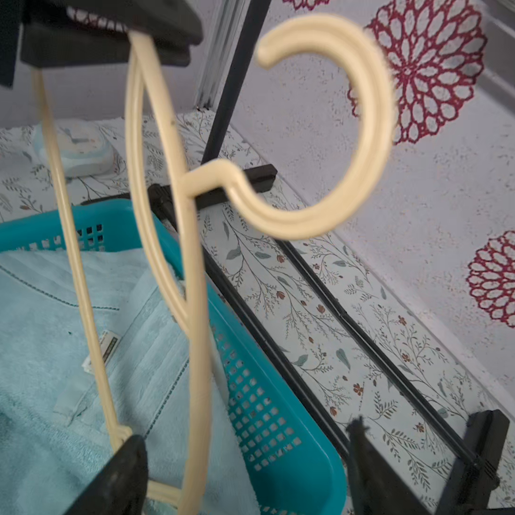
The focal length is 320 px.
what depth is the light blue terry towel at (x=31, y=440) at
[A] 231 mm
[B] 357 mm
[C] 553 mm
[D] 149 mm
A
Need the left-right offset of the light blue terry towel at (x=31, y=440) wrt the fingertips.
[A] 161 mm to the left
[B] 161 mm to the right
A
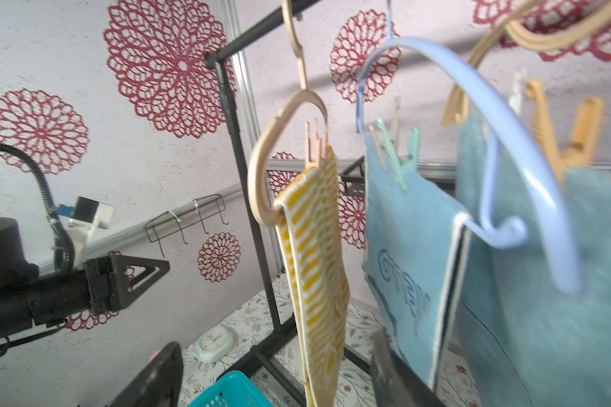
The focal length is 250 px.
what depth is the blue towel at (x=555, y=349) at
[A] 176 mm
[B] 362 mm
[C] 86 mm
A
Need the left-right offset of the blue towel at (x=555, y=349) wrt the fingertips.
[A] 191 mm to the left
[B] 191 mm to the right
B
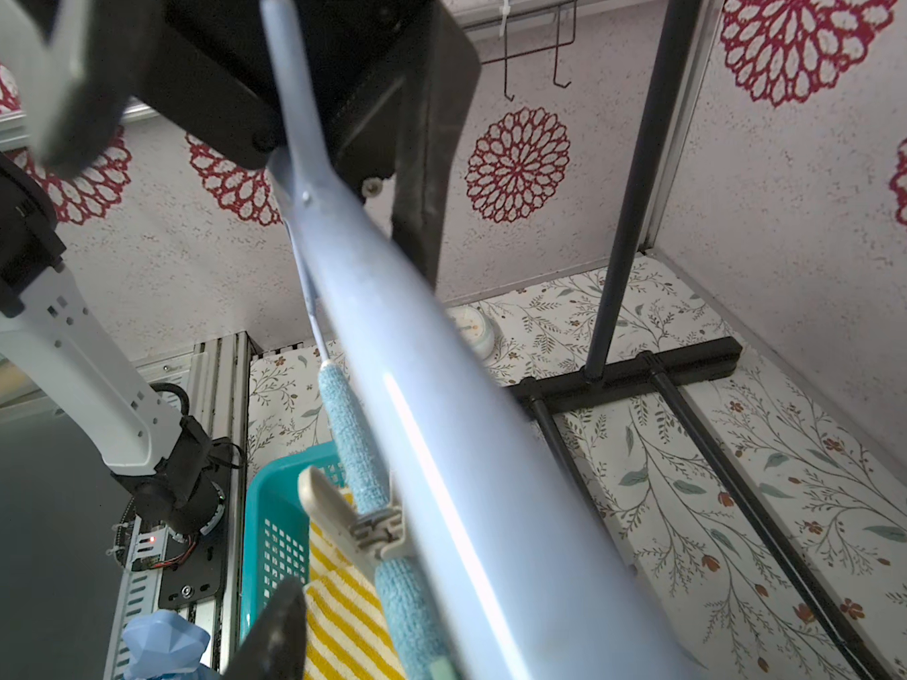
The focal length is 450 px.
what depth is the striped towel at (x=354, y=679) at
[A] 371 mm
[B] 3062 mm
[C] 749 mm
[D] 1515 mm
A
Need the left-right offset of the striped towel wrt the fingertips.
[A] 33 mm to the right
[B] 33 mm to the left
B
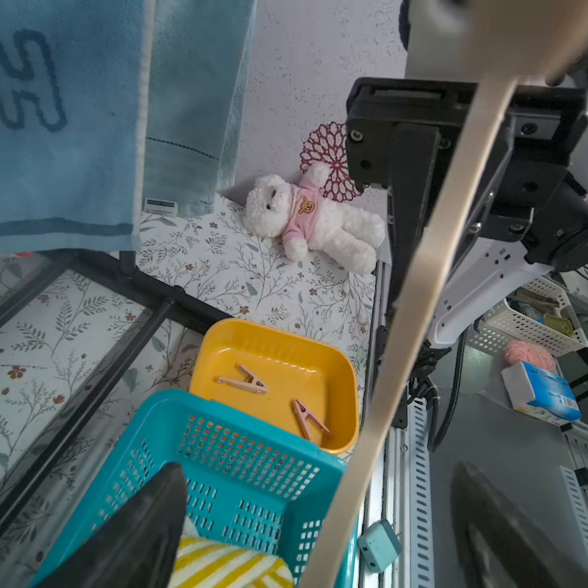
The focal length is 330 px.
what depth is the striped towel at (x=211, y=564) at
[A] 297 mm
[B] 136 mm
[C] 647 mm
A
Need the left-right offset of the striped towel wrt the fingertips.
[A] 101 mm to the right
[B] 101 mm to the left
B
